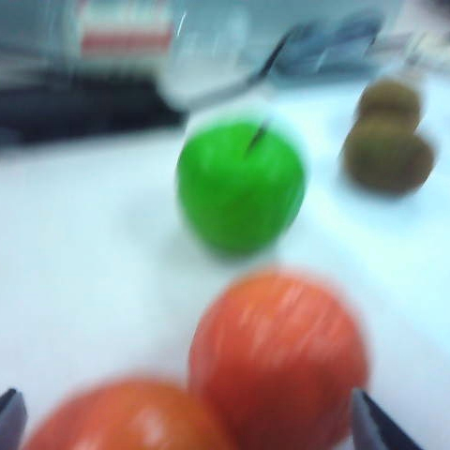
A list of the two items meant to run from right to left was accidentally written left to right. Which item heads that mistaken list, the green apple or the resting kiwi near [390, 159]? The green apple.
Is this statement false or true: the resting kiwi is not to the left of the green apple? True.
